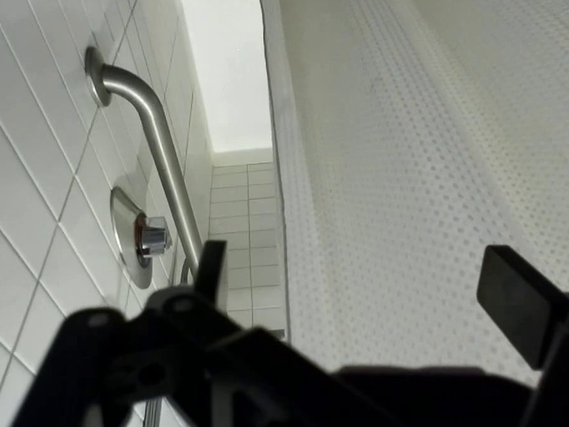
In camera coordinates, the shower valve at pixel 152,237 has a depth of 737 mm.
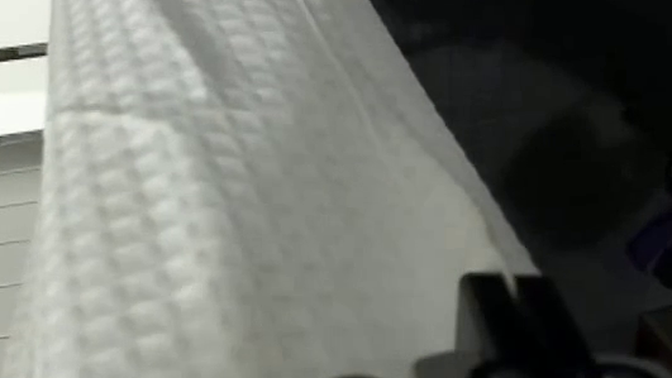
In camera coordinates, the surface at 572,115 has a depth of 1778 mm.
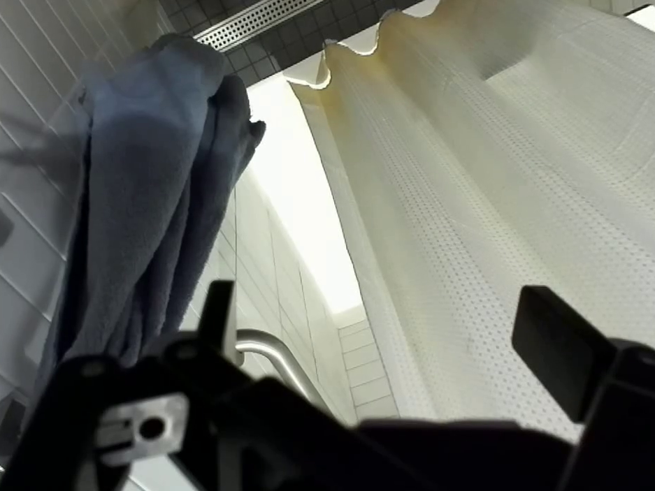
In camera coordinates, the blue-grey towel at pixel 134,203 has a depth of 459 mm.
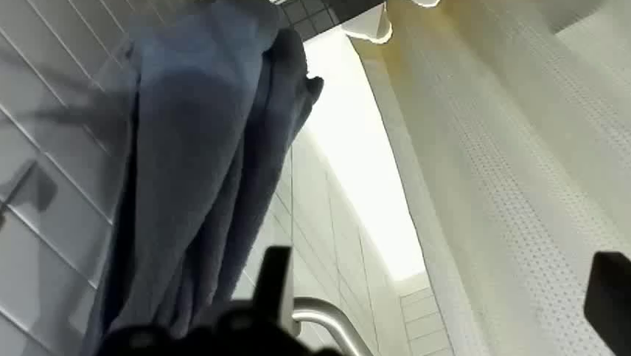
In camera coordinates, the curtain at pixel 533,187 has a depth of 678 mm.
